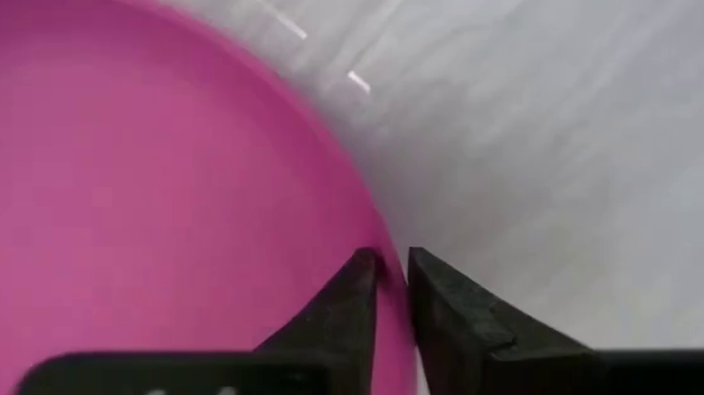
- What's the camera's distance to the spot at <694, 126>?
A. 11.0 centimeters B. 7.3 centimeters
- A
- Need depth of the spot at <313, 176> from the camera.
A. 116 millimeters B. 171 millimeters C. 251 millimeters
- A
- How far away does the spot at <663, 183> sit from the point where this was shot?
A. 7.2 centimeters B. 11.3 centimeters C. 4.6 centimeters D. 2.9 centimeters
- B
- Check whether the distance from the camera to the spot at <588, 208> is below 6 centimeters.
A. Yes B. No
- B
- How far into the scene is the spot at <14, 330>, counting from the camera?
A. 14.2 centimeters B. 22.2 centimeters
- A
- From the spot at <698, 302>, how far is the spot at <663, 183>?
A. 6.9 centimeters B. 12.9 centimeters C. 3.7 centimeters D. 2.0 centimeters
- C
